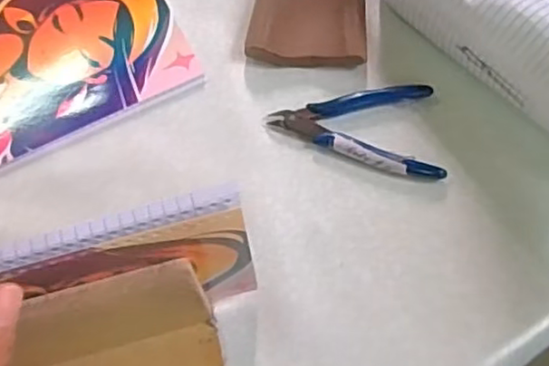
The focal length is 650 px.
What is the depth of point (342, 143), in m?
0.457
